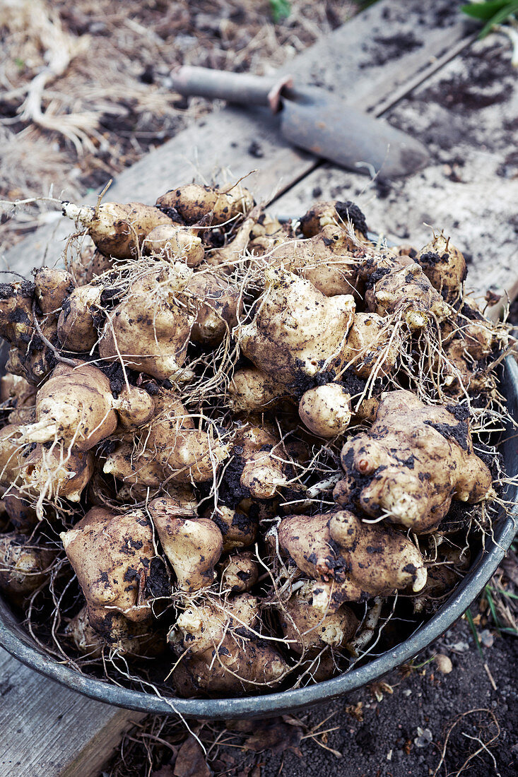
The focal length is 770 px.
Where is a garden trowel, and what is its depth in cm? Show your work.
Location: (314, 119)
Edges: (180, 68), (423, 164)
Size in pixels = √((423 − 180)² + (164 − 68)²) = 261 px
Real size ≈ 26.5 cm
Depth = focal length × real size / size in pixels = 770 × 26.5 / 261 = 78.2 cm
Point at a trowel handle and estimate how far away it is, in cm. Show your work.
Location: (230, 85)
Edges: (171, 78), (291, 85)
Size in pixels = √((291 − 171)² + (85 − 78)²) = 120 px
Real size ≈ 12.7 cm
Depth = focal length × real size / size in pixels = 770 × 12.7 / 120 = 81.5 cm
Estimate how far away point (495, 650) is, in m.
0.630
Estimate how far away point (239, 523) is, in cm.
51.0
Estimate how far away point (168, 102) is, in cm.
101.7
